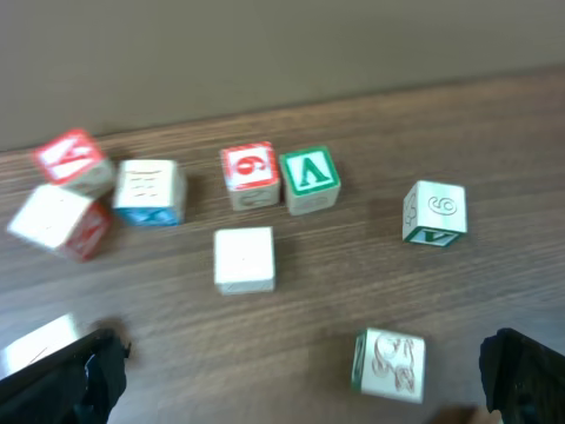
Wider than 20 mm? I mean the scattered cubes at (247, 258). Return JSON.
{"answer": true}

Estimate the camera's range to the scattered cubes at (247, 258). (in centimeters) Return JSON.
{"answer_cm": 21.2}

